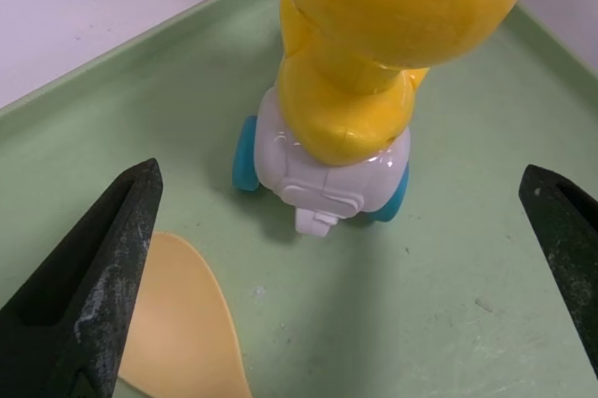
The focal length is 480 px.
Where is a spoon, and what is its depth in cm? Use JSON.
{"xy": [182, 365], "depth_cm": 14.3}
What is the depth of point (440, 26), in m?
0.092
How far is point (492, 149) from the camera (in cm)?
19.6
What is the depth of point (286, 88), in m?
0.142
